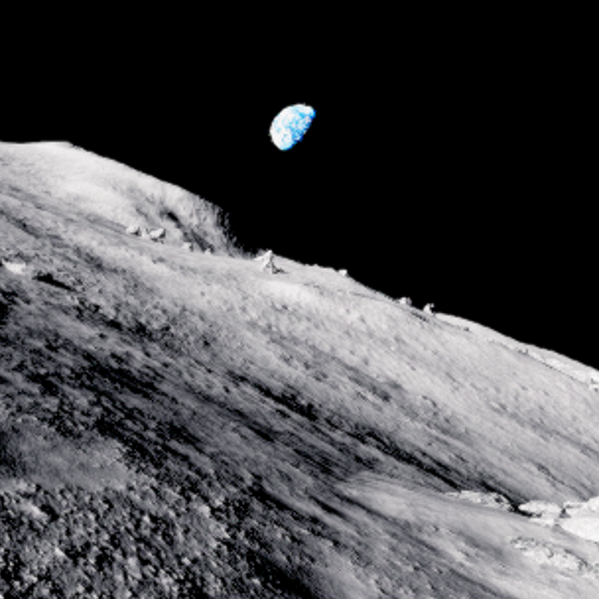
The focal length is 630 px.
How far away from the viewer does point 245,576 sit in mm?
4653

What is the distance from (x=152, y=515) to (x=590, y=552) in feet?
19.3

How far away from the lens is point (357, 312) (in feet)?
256

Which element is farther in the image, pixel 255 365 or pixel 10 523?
pixel 255 365

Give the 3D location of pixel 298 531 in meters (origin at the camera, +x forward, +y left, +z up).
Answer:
(6.20, -0.02, -2.11)

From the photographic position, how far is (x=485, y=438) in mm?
45604

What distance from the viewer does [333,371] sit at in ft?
165

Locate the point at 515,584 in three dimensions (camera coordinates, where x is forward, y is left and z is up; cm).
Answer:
(710, -234, -301)

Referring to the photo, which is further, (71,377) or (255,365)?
(255,365)

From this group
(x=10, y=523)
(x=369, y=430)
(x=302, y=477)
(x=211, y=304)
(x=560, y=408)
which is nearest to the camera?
(x=10, y=523)

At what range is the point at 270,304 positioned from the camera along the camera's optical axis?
73092 millimetres

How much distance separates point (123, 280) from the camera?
54.2 meters

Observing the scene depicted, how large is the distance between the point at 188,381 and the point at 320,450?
4.95 meters

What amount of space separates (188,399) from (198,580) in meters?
9.51

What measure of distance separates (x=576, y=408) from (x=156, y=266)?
49432 millimetres

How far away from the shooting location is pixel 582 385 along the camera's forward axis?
77844 millimetres

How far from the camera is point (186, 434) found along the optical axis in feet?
29.8

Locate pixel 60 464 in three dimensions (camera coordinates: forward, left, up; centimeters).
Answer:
(553, 194, -131)

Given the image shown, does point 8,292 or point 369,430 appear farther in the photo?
point 369,430

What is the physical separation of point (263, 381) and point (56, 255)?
2754cm

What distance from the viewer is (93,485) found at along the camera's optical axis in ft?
17.4

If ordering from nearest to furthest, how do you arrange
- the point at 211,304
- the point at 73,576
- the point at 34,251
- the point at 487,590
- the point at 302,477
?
the point at 73,576 → the point at 487,590 → the point at 302,477 → the point at 34,251 → the point at 211,304

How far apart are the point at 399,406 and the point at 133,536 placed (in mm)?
42125
